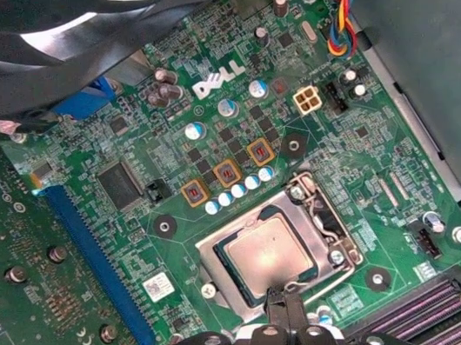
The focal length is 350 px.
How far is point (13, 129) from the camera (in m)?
0.155
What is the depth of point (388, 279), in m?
0.165
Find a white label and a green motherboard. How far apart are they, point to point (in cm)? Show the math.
White label: pixel (159, 287), depth ≈ 17.3 cm
Green motherboard: pixel (143, 182), depth ≈ 17.2 cm
Offset across the image ≈ 5.4 cm
Depth offset = 17.3 − 17.2 = 0.1 cm
Total distance = √(offset across the image² + depth offset²) = √(5.4² + 0.1²) = 5.4 cm
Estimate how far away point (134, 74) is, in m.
0.157
